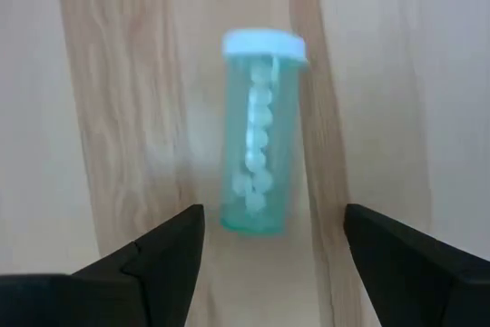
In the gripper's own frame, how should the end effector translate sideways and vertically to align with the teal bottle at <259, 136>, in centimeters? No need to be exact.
Left: 1 cm, up: 3 cm.
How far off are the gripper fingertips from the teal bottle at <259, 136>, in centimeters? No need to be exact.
3 cm.
